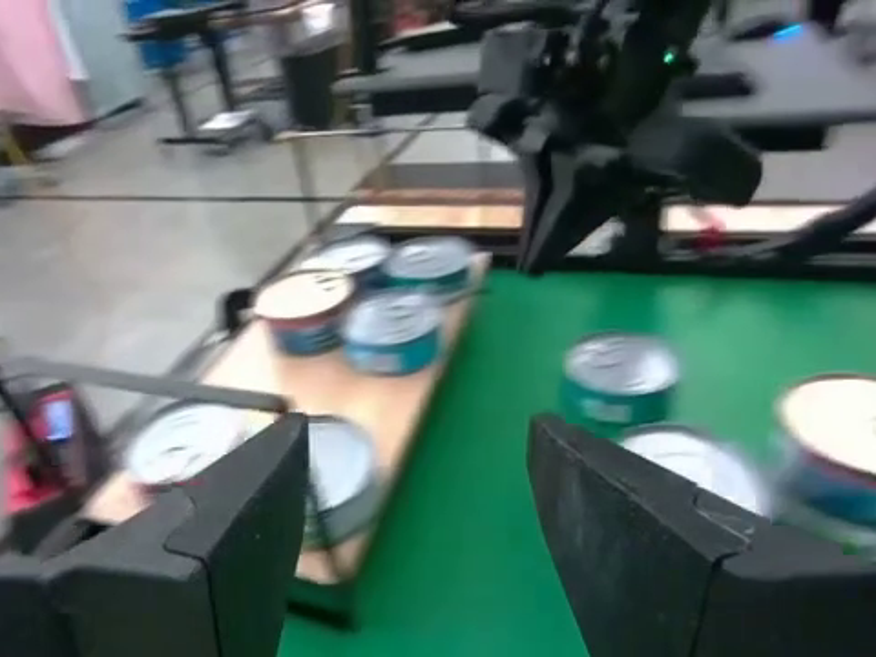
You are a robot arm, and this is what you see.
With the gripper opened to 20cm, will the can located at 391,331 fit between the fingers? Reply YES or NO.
YES
